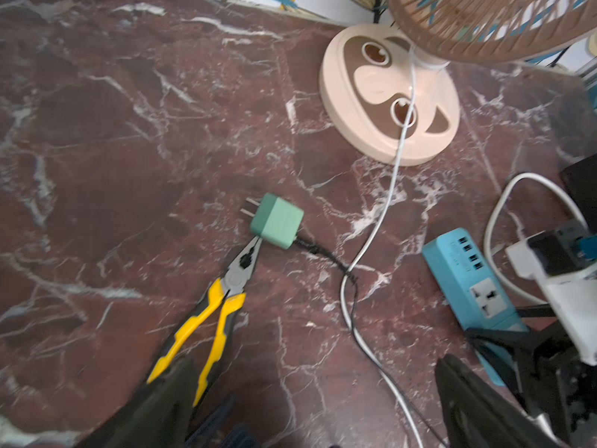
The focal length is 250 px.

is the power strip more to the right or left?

right

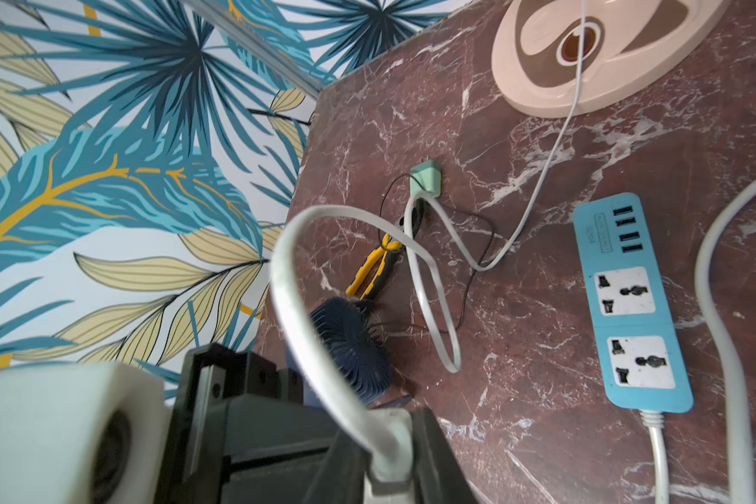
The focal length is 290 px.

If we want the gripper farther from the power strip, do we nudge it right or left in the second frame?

left

